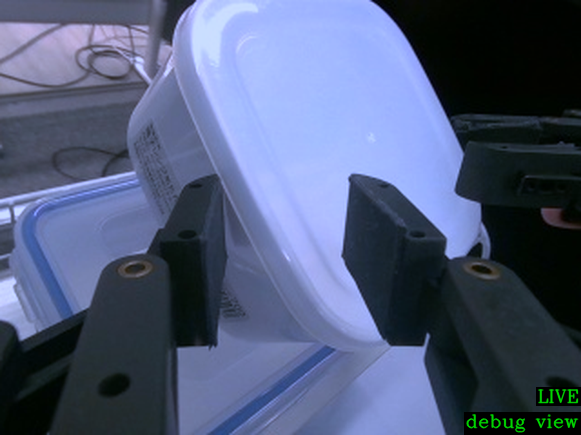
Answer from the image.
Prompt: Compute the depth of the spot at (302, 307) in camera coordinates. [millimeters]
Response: 130 mm

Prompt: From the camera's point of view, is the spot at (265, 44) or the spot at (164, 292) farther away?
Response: the spot at (265, 44)

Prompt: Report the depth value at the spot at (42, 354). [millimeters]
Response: 65 mm

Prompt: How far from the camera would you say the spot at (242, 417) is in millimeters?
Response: 136 mm

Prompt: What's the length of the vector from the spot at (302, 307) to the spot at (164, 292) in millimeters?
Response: 70 mm

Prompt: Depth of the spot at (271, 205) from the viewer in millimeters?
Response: 130 mm

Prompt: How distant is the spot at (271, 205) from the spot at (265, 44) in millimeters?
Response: 78 mm

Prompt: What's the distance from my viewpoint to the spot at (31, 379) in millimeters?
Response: 60 mm

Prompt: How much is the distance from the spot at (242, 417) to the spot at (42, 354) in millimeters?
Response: 89 mm

